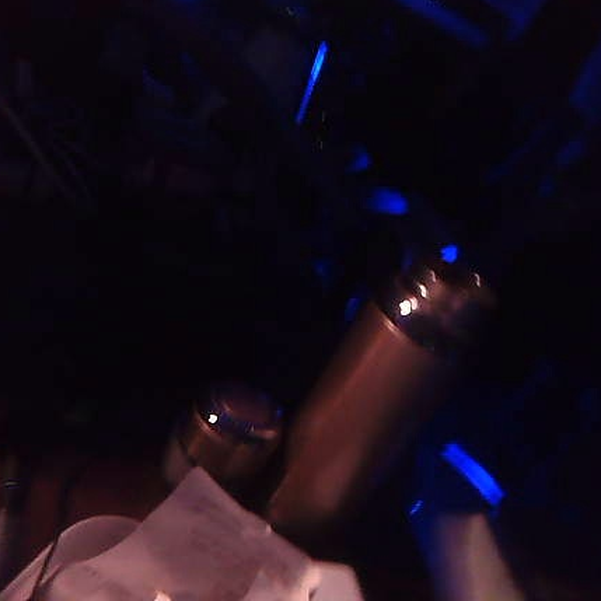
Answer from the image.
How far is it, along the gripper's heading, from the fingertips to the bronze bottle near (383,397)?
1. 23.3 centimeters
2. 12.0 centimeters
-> 1
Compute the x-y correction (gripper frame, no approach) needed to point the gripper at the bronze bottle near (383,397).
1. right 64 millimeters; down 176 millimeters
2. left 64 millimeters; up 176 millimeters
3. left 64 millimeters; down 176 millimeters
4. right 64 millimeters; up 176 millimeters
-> 1
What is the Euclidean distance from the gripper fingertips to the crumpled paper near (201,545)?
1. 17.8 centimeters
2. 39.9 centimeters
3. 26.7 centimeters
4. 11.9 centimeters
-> 1
